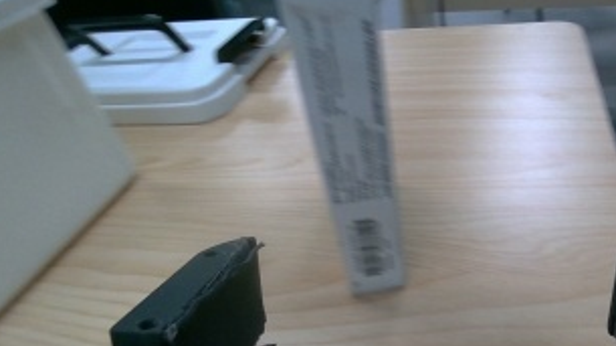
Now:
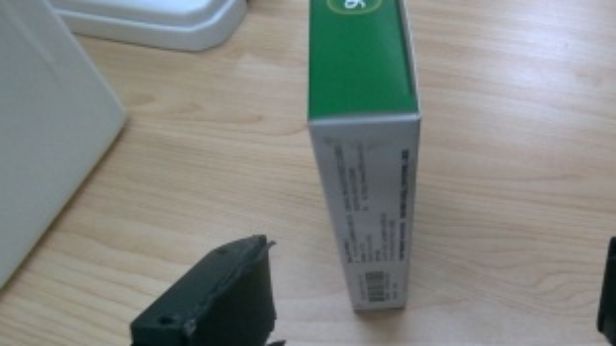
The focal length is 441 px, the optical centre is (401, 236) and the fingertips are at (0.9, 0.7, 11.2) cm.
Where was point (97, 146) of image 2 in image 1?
[104, 191]
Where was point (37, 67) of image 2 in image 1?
[57, 111]
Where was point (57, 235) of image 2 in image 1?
[57, 270]
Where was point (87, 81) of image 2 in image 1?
[100, 132]
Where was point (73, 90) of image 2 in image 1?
[87, 136]
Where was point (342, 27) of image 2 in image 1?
out of view
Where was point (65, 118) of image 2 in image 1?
[77, 159]
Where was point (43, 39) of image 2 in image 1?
[66, 88]
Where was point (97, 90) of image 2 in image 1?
[109, 141]
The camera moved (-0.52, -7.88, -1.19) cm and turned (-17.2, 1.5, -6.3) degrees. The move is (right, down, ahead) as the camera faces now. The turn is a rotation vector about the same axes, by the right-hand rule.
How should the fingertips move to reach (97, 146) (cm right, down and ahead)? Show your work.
Same point in image 1: (104, 191)
Lens distortion: small
Corrected for the turn = (104, 191) rotated by (17.2, -1.5, 6.3) degrees = (73, 8)
Shift in y = 8 - 146 = -138 px
Pixels from centre = 8 - 236 = -228 px
Depth = (focal length × move down - pixels from centre × move ahead) / shift = (441 × (-7.88) - (-228) × (-1.19)) / (-138) = (-3475.08 - 271.32) / (-138) = -3746.4 / (-138) = 27.1 cm
Right of the camera ≈ -18.8 cm
Down from the camera ≈ -5.6 cm
From the fingertips = (right, down, depth) - fingertips = (-18.8, -5.6, 27.1) - (0.9, 0.7, 11.2) = (-19.7, -6.3, 15.9) cm
Would the fingertips close on that exact spot? no
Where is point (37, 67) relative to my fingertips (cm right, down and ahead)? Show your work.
Same point in image 1: (57, 111)
Lens distortion: small
Corrected for the turn = (57, 111) rotated by (17.2, -1.5, 6.3) degrees = (5, -104)
Shift in y = -104 - 67 = -171 px
Pixels from centre = -104 - 236 = -340 px
Depth = (focal length × move down - pixels from centre × move ahead) / shift = (441 × (-7.88) - (-340) × (-1.19)) / (-171) = (-3475.08 - 404.6) / (-171) = -3879.68 / (-171) = 22.7 cm
Right of the camera ≈ -18.9 cm
Down from the camera ≈ -8.8 cm
From the fingertips = (right, down, depth) - fingertips = (-18.9, -8.8, 22.7) - (0.9, 0.7, 11.2) = (-19.8, -9.5, 11.5) cm
Would the fingertips close on that exact spot? no
